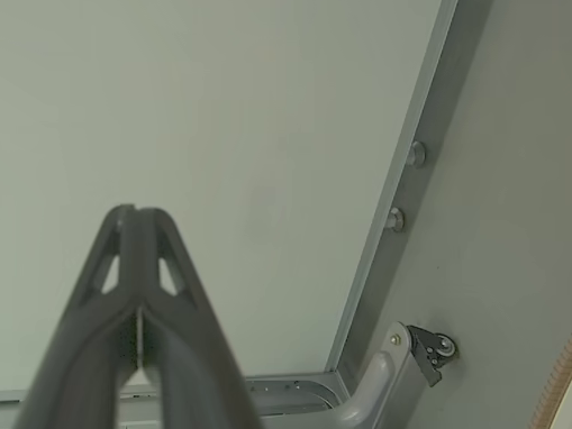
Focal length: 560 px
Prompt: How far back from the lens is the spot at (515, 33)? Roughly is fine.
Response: Looks like 70 centimetres.

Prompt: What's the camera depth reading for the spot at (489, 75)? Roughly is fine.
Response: Close to 74 centimetres.

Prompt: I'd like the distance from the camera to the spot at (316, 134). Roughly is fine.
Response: Somewhere near 73 centimetres.

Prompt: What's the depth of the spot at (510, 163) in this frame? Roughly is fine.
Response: It's 72 centimetres away.

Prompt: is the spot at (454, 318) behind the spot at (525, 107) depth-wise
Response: Yes

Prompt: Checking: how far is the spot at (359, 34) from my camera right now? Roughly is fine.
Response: Maybe 67 centimetres.

